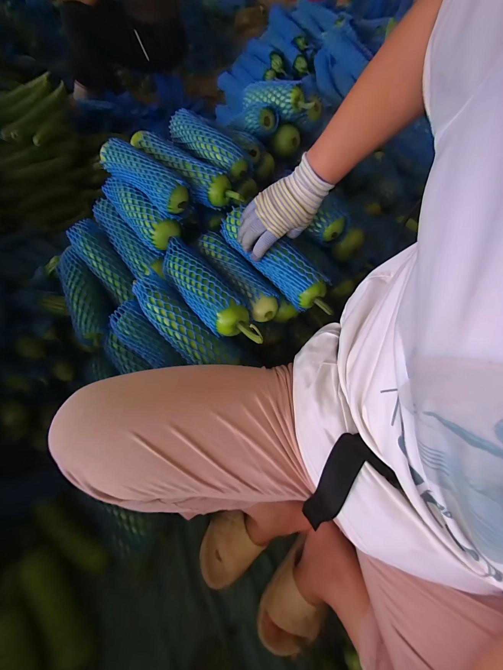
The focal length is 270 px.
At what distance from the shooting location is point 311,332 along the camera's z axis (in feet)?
1.921

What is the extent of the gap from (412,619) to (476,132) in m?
0.432

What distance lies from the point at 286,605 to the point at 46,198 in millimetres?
1371

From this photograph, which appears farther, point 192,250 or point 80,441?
point 192,250

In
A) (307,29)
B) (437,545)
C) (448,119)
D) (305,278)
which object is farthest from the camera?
(307,29)

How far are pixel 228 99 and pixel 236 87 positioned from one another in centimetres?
7.7

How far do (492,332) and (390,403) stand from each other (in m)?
0.114

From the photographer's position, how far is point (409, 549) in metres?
0.241

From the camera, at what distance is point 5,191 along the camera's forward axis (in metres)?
0.912

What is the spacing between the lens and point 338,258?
1.826 feet

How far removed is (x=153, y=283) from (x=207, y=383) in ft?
0.719

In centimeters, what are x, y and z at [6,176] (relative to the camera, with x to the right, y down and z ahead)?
(-83.1, -53.7, 90.2)

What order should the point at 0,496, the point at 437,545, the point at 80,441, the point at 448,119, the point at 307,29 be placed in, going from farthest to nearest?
the point at 307,29 > the point at 0,496 > the point at 80,441 > the point at 437,545 > the point at 448,119

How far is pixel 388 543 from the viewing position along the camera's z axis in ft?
0.821

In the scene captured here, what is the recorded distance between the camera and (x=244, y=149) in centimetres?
53.6

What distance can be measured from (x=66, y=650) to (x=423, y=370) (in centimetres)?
69.5

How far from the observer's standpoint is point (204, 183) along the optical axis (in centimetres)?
47.9

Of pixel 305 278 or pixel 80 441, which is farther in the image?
pixel 305 278

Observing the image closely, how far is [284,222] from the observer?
421 mm

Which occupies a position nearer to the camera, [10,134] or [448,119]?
[448,119]

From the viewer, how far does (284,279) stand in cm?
42.6

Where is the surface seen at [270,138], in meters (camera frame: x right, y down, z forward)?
(0.041, -0.439, 0.593)

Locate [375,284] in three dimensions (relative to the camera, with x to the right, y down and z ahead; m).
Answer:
(0.147, -0.060, 0.315)
